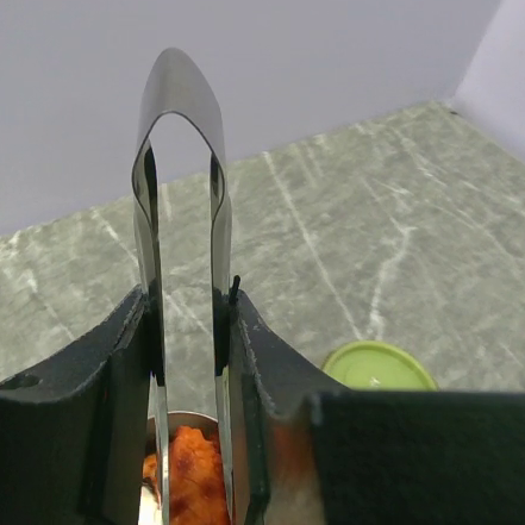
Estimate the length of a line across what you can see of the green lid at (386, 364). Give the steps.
Actual span ≈ 9.0 cm
Edges: (323, 363), (422, 366)
Span in pixels = √((422 − 323)² + (366 − 363)²) = 99 px
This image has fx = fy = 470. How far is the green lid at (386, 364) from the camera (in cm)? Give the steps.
Depth = focal length × actual span ÷ span in pixels = 470 × 9.0 ÷ 99 = 42.7 cm
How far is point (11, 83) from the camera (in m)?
0.405
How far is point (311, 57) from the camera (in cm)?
55.7
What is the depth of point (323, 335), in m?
0.452
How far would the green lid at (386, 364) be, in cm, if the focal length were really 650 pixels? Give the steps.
Depth = focal length × actual span ÷ span in pixels = 650 × 9.0 ÷ 99 = 59.1 cm
